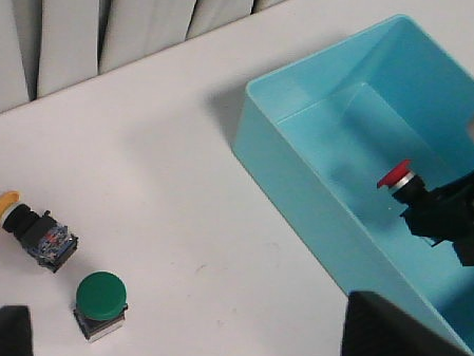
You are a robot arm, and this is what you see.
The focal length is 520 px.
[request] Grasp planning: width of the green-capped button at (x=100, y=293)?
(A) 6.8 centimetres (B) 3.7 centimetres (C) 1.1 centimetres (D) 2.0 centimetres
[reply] (B)
